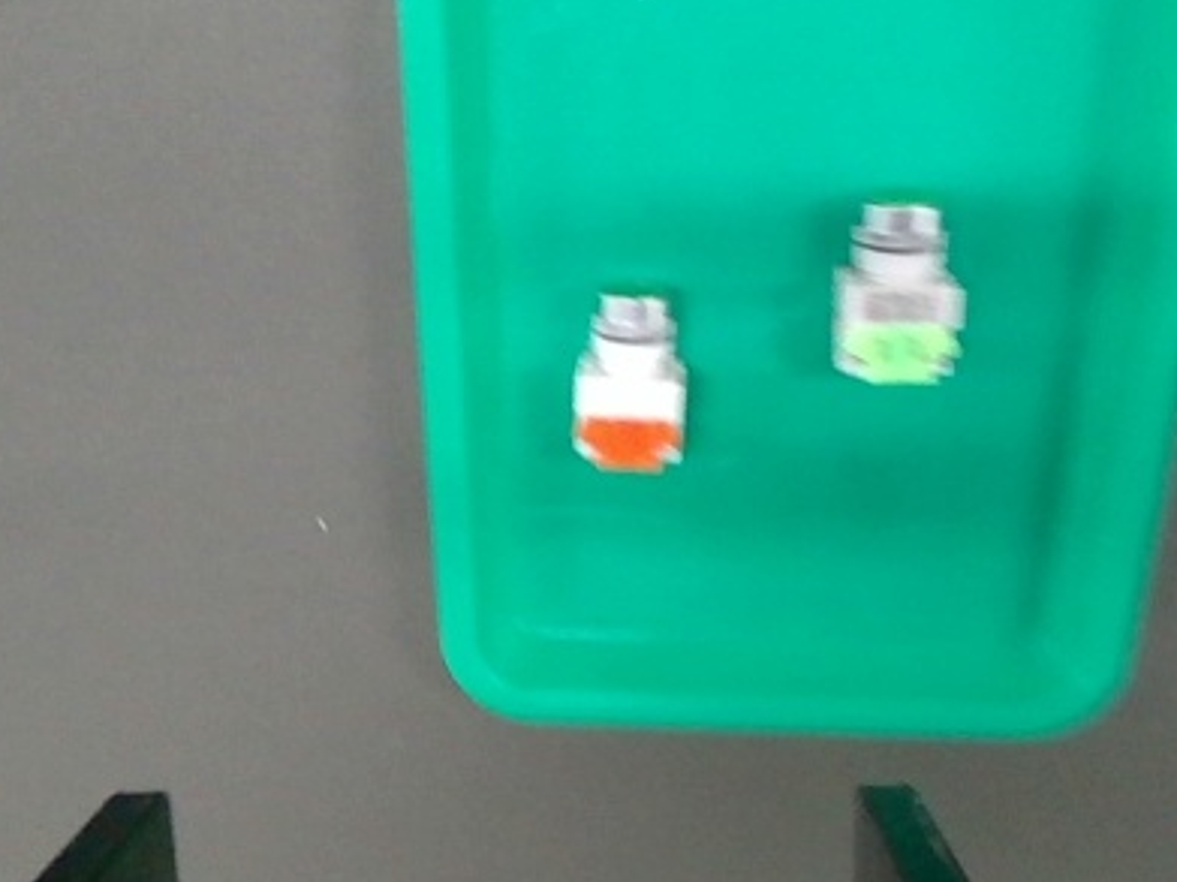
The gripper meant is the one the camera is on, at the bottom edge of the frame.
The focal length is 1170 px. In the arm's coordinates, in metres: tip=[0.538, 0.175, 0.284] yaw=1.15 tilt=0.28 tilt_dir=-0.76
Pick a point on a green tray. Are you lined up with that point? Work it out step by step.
Green tray: at (708, 22)
Spot straight below the gripper: (629, 349)
Gap right in the image ≈ 0.027 m
Gap up in the image ≈ 0.107 m
Image right, in the arm's axes = (cos(yaw), sin(yaw)) = (cos(1.15), sin(1.15)) = (0.408, 0.913)
Image up, in the arm's axes = (-sin(yaw), cos(yaw)) = (-0.913, 0.408)
Move = gap right · image right + gap up · image up = 0.027 · (0.408, 0.913) + 0.107 · (-0.913, 0.408) = (-0.087, 0.068) m
Goal = tip + move = (0.538, 0.175) + (-0.087, 0.068) = (0.451, 0.243) m
Distance to move = √((-0.087)² + 0.068²) = 0.110 m
Lined up (within 0.02 m)? 0.110 ≥ 0.02, so no
